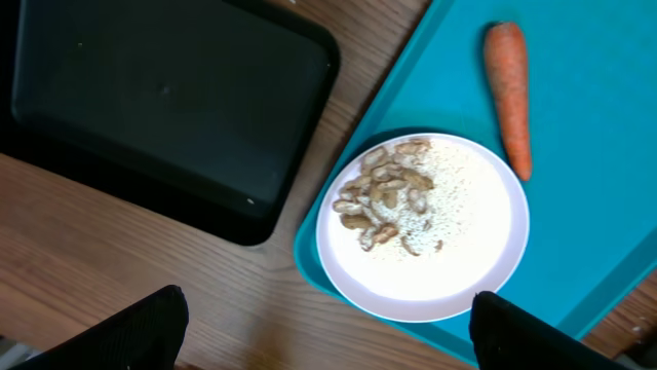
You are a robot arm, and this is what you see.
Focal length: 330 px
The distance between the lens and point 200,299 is 36 centimeters.
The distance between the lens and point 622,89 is 27 centimeters.
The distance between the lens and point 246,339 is 37 centimeters.
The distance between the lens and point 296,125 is 29 centimeters.
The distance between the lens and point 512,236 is 30 centimeters.
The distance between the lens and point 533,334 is 7 centimeters.
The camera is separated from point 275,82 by 28 centimeters.
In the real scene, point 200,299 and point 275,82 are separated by 24 centimeters, point to point.
